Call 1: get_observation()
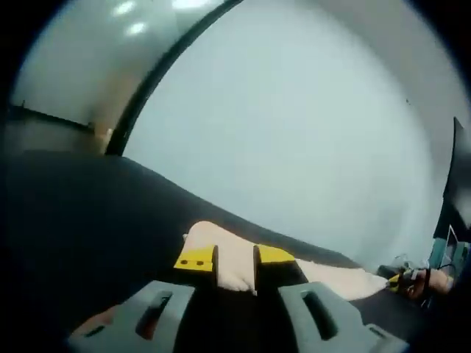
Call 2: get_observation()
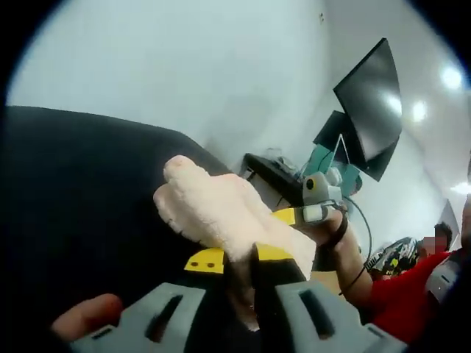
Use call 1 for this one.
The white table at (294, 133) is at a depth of sixty-one centimetres.
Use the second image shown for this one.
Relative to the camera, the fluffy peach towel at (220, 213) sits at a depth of thirteen centimetres.
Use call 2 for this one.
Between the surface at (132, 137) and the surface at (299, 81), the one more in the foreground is the surface at (132, 137).
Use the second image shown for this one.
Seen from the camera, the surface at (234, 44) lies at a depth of fifty-two centimetres.
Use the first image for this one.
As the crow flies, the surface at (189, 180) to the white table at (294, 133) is forty-seven centimetres.
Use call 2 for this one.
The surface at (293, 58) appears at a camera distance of eighty-one centimetres.
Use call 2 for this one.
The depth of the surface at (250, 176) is one hundred thirty centimetres.
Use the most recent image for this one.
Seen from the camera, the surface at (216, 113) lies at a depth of seventy-five centimetres.
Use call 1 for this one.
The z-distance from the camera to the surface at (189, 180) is fifty-eight centimetres.
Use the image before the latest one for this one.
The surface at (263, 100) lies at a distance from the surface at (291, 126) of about sixteen centimetres.
